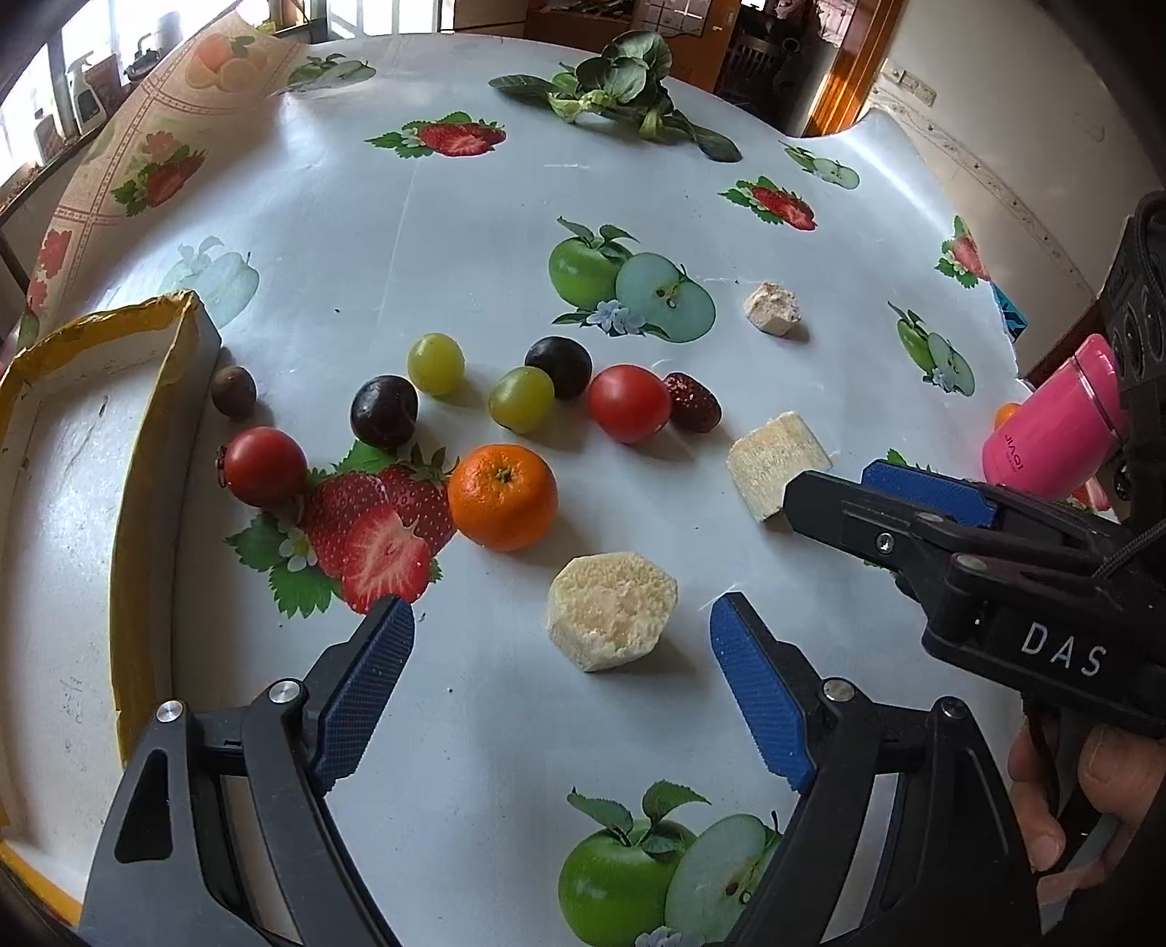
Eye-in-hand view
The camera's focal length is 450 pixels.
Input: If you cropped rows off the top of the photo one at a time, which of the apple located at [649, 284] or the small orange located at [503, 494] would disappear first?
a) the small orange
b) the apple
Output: b) the apple
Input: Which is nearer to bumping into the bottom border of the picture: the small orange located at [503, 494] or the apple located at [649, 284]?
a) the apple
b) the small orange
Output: b) the small orange
